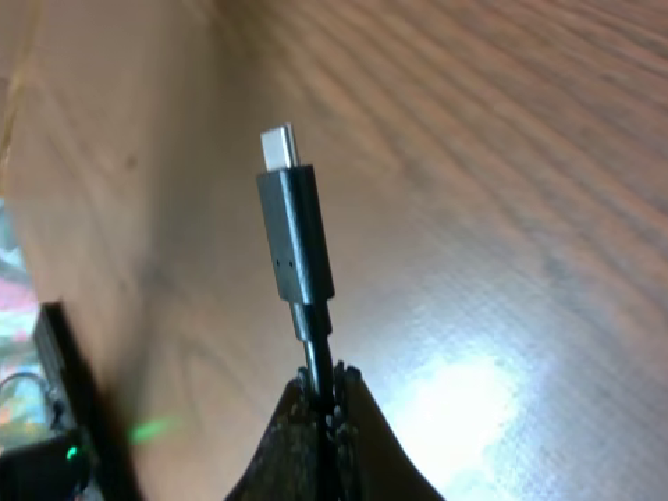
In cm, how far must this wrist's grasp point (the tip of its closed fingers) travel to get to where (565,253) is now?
13.5

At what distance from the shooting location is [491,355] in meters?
0.202

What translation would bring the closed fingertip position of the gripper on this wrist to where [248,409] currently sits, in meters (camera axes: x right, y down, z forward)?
(-0.054, 0.075, 0.212)

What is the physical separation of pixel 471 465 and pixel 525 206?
0.386ft

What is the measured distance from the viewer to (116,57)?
0.453 metres

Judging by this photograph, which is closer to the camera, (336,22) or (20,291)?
(336,22)

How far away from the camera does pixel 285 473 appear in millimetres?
63

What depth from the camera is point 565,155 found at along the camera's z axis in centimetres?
18.4

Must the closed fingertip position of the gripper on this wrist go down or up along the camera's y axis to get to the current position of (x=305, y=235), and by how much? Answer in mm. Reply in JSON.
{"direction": "up", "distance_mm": 37}

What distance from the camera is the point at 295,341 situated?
10.95 inches

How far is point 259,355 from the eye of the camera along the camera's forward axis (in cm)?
30.0

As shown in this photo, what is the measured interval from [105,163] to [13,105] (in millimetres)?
391

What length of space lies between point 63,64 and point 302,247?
0.629 metres

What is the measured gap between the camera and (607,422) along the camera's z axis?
0.173 metres

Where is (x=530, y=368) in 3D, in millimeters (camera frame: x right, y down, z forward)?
(81, 49, 191)

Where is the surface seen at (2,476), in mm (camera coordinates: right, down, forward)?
(-282, 192, 367)

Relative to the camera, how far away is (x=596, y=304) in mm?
176

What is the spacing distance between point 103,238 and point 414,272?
37.0cm

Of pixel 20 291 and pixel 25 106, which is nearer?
pixel 25 106

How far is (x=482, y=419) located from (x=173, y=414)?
265mm

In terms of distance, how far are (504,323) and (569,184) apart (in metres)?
0.063

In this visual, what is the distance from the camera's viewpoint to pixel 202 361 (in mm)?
342

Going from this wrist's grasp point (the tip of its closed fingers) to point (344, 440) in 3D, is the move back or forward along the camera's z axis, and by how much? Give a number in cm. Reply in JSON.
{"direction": "back", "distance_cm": 2.4}

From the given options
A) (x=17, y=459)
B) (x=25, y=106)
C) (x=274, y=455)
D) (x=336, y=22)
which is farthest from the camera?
(x=25, y=106)

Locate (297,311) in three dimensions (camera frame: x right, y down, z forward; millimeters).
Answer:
(-7, 12, 89)

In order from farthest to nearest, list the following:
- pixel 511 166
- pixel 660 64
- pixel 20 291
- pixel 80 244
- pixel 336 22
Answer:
1. pixel 20 291
2. pixel 80 244
3. pixel 336 22
4. pixel 511 166
5. pixel 660 64
